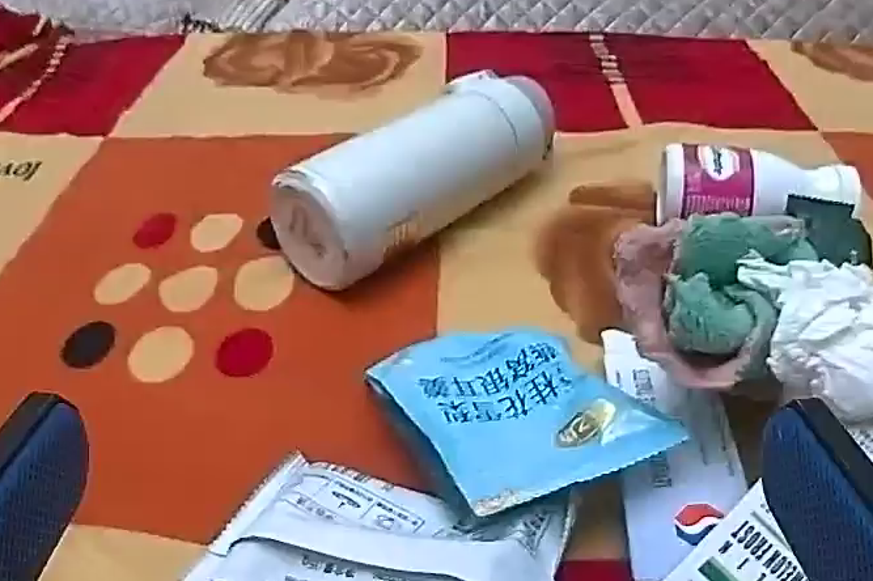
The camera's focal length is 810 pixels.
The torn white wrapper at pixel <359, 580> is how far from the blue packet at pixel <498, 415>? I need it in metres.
0.080 metres
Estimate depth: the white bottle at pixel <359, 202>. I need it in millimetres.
370 millimetres
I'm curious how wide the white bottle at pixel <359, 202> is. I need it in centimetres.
5.8 centimetres
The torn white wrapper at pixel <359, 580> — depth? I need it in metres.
0.226 metres
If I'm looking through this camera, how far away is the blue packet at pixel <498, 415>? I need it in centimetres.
27.9 centimetres
